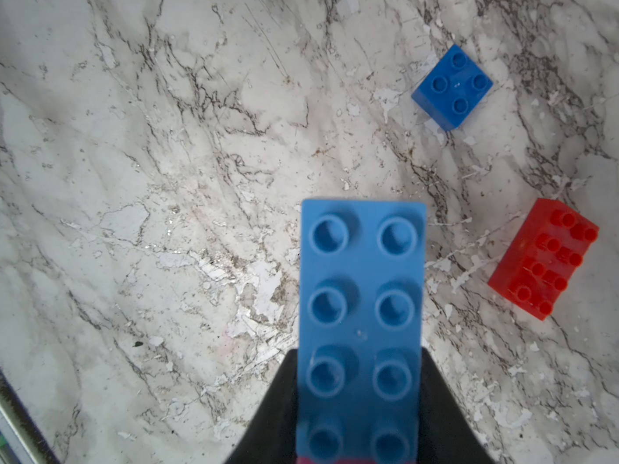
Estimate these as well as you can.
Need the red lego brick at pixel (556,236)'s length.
close to 2.4 inches

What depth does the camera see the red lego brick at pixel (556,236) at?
It's roughly 7.0 inches from the lens.

